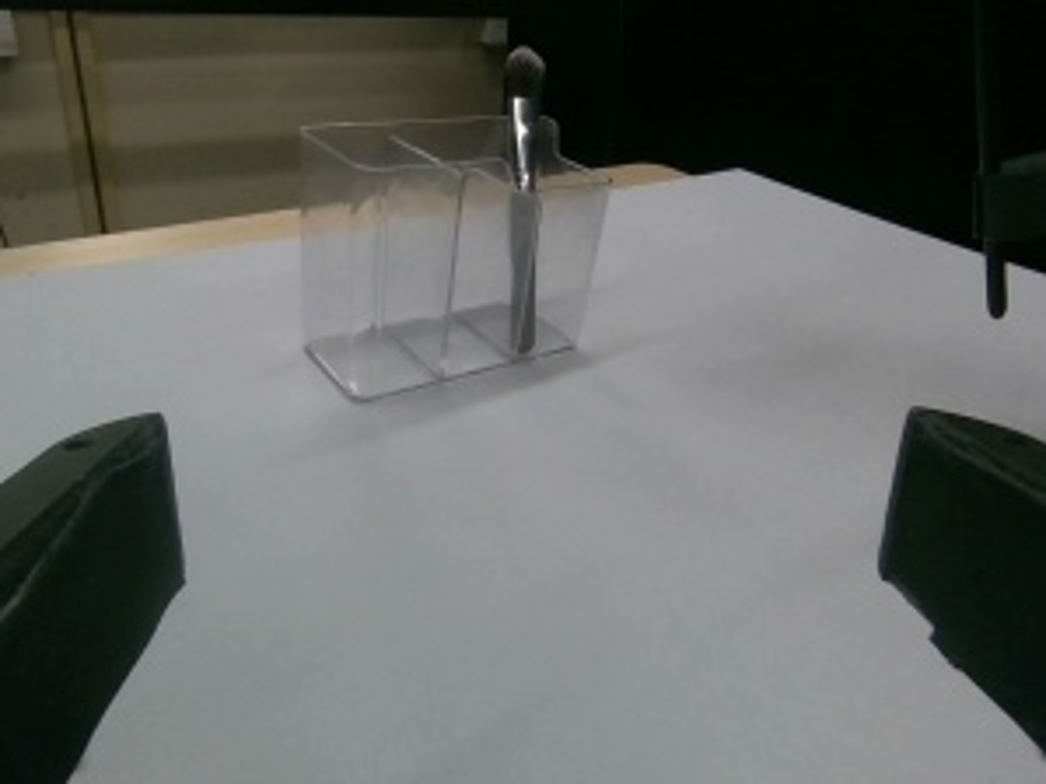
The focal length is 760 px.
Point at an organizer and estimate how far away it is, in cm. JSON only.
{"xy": [421, 225], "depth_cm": 29.1}
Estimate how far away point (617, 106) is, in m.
1.519
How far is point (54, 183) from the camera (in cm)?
135.2
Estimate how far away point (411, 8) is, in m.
1.195
